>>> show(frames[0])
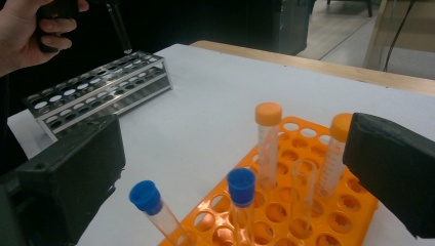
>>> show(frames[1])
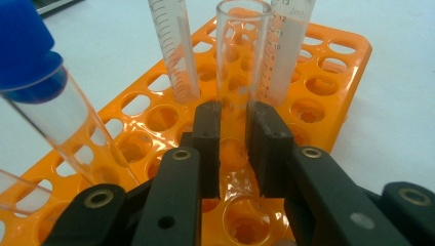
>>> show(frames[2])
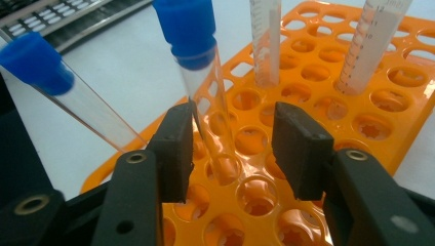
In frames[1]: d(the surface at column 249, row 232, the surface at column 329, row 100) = 3.2 inches
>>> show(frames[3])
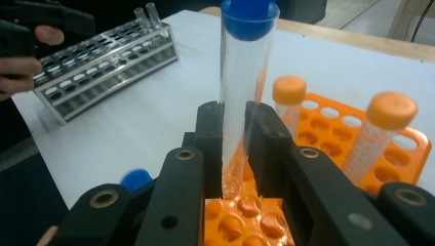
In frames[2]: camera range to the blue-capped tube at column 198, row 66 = 2.7 inches
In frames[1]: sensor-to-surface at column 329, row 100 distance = 4.9 inches
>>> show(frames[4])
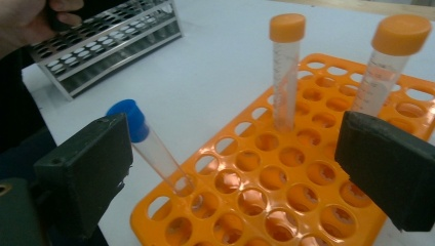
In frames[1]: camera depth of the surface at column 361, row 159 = 6.0 inches
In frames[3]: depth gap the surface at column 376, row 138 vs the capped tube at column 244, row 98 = 2.1 inches
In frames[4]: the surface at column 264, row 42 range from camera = 14.8 inches
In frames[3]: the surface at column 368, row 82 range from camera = 13.0 inches
